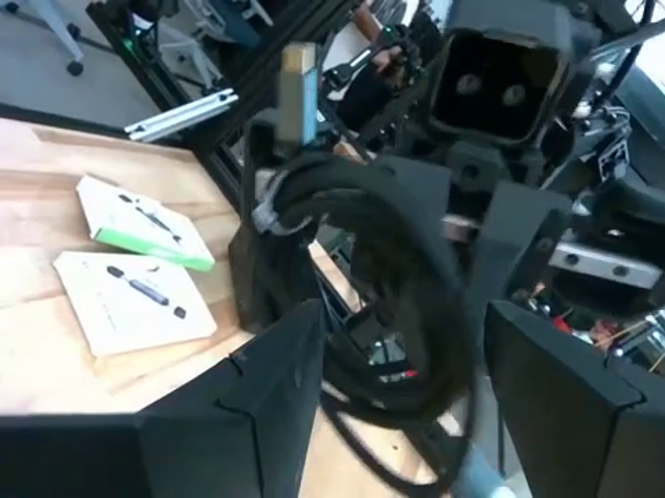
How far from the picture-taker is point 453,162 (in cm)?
16.8

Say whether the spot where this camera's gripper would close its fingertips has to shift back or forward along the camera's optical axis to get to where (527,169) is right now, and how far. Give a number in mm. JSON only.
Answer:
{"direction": "forward", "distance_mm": 68}

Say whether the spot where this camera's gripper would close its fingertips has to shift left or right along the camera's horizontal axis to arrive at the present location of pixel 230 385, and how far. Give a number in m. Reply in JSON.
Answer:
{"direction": "left", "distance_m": 0.035}

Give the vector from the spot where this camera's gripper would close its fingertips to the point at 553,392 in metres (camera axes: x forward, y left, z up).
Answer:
(-0.035, -0.017, -0.006)

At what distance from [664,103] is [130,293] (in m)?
3.971

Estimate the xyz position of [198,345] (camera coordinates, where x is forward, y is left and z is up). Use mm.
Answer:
(425, 121, -88)

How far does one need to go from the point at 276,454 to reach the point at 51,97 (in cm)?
233.7

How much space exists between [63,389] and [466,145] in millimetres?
293

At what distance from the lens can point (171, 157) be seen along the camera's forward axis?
61.4 centimetres

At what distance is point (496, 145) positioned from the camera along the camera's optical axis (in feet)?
0.577

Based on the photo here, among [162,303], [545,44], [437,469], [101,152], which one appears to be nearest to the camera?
[545,44]

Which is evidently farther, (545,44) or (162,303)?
(162,303)

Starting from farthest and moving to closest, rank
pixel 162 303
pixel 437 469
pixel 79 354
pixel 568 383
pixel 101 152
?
pixel 437 469, pixel 101 152, pixel 162 303, pixel 79 354, pixel 568 383

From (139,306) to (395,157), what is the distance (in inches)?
11.40

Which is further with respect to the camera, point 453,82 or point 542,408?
point 453,82

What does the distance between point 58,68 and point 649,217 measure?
2.570m

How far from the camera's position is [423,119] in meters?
0.182

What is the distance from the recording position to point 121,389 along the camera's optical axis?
0.335 m

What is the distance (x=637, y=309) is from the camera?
17.8 centimetres

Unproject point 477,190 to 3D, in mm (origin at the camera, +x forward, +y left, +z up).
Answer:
(167, -55, 22)

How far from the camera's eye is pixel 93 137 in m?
0.514

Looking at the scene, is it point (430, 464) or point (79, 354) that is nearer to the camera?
point (79, 354)

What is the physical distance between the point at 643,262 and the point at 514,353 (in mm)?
125

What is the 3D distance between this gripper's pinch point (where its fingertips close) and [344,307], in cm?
58.0

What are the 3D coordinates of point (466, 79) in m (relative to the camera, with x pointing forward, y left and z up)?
(0.167, -0.051, 0.064)

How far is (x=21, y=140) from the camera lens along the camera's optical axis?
428 millimetres

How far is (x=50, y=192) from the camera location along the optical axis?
41.2 centimetres
